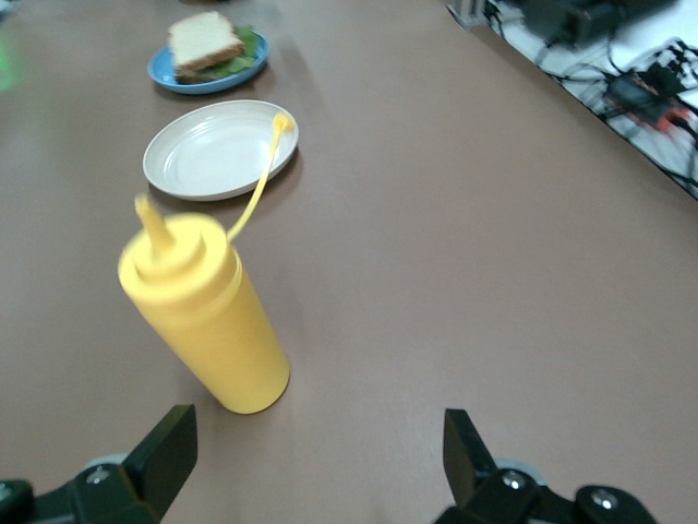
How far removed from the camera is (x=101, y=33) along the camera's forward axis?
33.58 inches

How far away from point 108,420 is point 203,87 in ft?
1.647

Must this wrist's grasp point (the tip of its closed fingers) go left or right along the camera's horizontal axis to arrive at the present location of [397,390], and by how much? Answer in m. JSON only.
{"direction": "right", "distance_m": 0.048}

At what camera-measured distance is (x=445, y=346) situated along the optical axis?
1.182 ft

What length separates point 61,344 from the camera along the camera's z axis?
401mm

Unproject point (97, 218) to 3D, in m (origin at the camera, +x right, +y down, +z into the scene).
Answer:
(-0.307, -0.054, 0.507)

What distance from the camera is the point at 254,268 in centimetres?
43.4

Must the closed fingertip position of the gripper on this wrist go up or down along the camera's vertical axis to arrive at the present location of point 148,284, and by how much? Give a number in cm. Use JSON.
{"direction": "up", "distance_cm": 4.9}

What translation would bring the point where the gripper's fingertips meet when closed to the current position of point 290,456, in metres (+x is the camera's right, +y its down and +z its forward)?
(-0.035, 0.086, 0.153)

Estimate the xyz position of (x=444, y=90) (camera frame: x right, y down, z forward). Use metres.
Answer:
(0.133, -0.250, 0.604)

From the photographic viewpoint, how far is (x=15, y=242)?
49.5 cm

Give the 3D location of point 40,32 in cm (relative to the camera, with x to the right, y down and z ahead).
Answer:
(-65.9, -49.1, 88.9)

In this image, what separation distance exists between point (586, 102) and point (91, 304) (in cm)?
64.5

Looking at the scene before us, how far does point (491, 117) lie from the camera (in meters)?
0.556

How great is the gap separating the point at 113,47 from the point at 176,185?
496mm

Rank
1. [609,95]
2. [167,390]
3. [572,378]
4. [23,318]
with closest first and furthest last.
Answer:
[572,378], [167,390], [23,318], [609,95]

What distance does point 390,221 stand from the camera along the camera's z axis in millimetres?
457

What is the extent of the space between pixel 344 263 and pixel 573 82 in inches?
17.24

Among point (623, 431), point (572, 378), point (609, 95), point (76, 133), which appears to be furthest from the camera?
point (76, 133)

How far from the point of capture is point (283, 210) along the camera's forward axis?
0.483 m

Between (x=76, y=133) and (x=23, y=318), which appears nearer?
(x=23, y=318)

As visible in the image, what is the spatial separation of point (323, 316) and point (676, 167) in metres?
0.422

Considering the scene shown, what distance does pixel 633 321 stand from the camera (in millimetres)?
357

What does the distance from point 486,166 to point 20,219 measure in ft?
1.887

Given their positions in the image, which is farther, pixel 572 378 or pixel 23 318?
pixel 23 318

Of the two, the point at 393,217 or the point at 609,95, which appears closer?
the point at 393,217

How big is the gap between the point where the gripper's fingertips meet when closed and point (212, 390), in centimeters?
17.4
